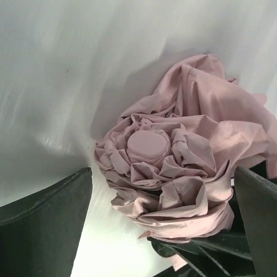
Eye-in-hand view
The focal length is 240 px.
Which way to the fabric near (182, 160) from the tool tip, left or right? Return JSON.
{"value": "right"}
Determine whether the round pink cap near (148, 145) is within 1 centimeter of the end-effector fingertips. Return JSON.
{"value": false}
